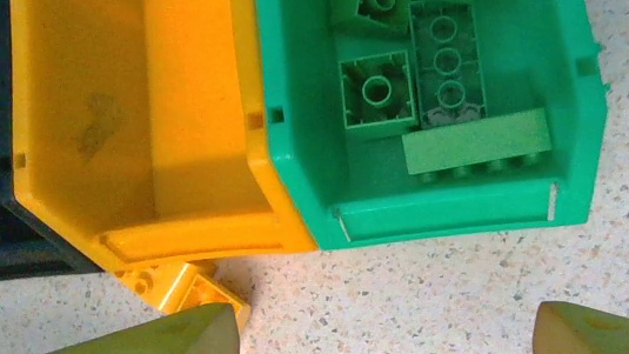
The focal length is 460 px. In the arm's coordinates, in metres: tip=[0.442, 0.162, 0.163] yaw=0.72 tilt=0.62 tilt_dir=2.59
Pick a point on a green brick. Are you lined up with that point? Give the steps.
Green brick: at (497, 139)
Where the gripper would land, going straight down: (444, 257)
Error right in the image ≈ 0.028 m
Error up in the image ≈ 0.054 m
Image right, in the arm's axes = (cos(yaw), sin(yaw)) = (cos(0.72), sin(0.72)) = (0.752, 0.659)
Image up, in the arm's axes = (-sin(yaw), cos(yaw)) = (-0.659, 0.752)
Move = error right × image right + error up × image up = 0.028 × (0.752, 0.659) + 0.054 × (-0.659, 0.752) = (-0.015, 0.059) m
Goal = tip + move = (0.442, 0.162) + (-0.015, 0.059) = (0.427, 0.221) m
Distance to move = √((-0.015)² + 0.059²) = 0.061 m
Lined up (within 0.02 m)? 0.061 ≥ 0.02, so no
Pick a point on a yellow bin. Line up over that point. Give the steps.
Yellow bin: at (142, 161)
Where the gripper would land, going straight down: (444, 257)
Error right in the image ≈ -0.172 m
Error up in the image ≈ 0.054 m
Image right, in the arm's axes = (cos(yaw), sin(yaw)) = (cos(0.72), sin(0.72)) = (0.752, 0.659)
Image up, in the arm's axes = (-sin(yaw), cos(yaw)) = (-0.659, 0.752)
Move = error right × image right + error up × image up = -0.172 × (0.752, 0.659) + 0.054 × (-0.659, 0.752) = (-0.165, -0.073) m
Goal = tip + move = (0.442, 0.162) + (-0.165, -0.073) = (0.277, 0.089) m
Distance to move = √((-0.165)² + (-0.073)²) = 0.180 m
Lined up before the move (within 0.02 m)? 0.180 ≥ 0.02, so no
